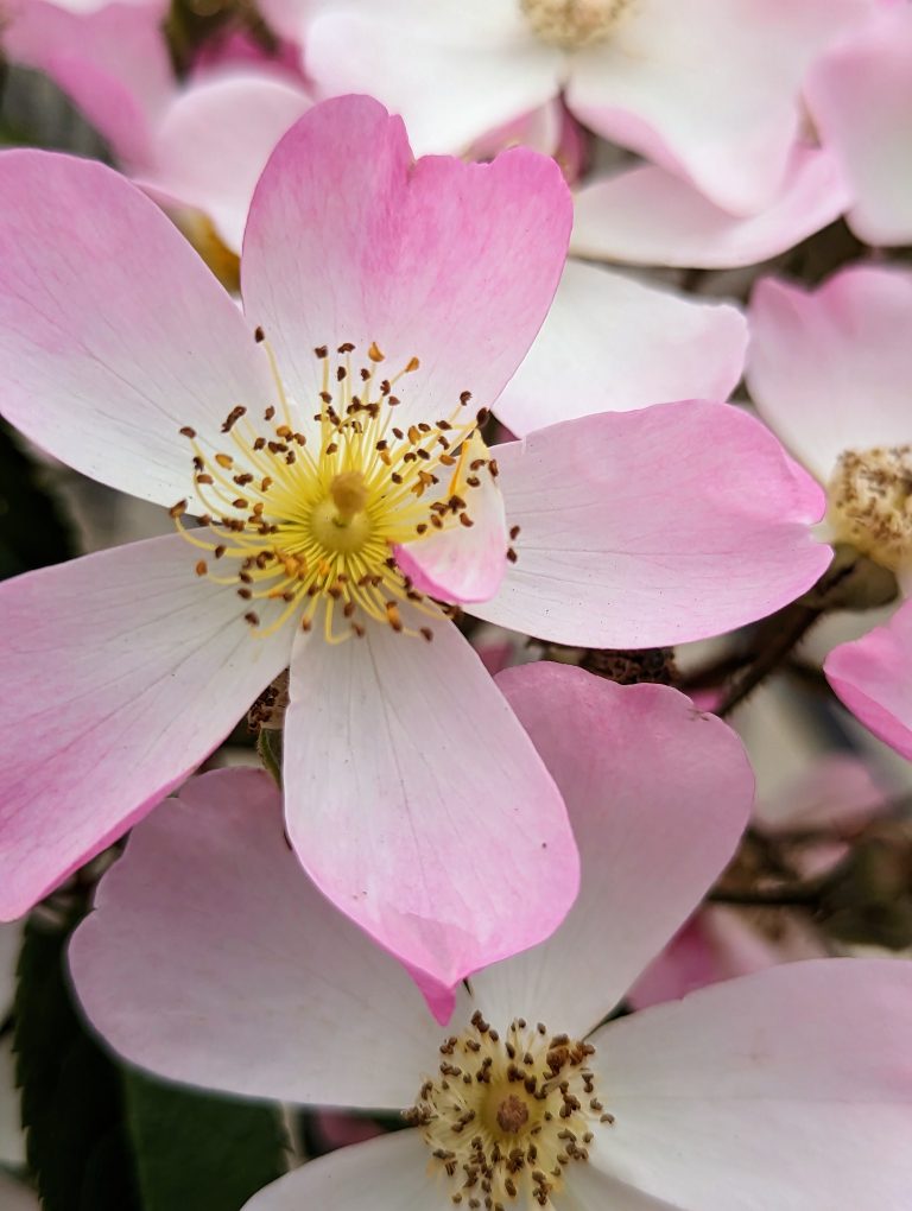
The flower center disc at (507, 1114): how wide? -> Roughly 0.014 m.
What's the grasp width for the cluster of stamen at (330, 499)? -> Roughly 0.024 m.
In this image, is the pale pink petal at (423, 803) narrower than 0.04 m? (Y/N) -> Y.
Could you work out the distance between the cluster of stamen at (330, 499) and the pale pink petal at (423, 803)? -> Roughly 0.024 m.
